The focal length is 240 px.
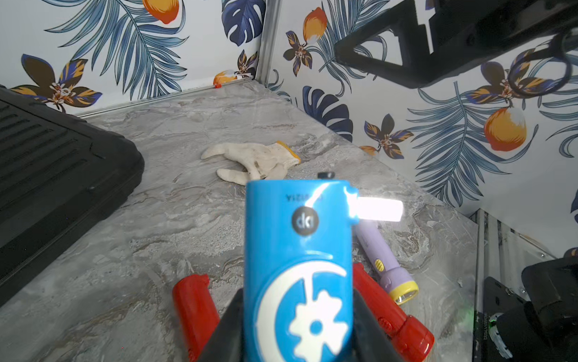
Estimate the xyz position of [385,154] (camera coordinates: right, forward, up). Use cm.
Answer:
(27.7, 66.4, 7.4)

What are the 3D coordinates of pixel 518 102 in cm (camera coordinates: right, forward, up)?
(45.2, 43.9, 14.5)

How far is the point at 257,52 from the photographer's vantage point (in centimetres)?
77.8

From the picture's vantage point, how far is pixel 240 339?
0.250 feet

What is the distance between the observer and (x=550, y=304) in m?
0.267

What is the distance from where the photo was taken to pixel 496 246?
1.583ft

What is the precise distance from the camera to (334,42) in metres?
0.635

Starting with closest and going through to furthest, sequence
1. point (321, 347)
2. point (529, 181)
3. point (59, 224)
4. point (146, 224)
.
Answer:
point (321, 347) → point (59, 224) → point (146, 224) → point (529, 181)

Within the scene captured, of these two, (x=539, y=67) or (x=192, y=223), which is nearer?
(x=192, y=223)

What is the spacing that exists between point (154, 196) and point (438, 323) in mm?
453

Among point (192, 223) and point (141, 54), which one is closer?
point (192, 223)

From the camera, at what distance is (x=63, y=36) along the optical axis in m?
0.397

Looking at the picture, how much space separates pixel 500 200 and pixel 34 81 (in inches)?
36.96

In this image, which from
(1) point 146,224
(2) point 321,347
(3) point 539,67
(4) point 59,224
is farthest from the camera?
(3) point 539,67

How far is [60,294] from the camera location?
265 millimetres

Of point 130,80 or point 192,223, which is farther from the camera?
point 130,80

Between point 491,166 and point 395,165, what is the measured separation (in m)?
0.212

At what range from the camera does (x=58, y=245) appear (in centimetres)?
27.2

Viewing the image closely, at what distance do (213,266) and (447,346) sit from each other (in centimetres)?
33.1

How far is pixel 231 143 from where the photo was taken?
0.501 meters

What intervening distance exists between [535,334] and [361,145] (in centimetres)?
50.5

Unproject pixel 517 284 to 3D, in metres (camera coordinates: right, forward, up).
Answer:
(0.419, 0.424, -0.175)

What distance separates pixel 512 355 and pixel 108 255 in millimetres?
529
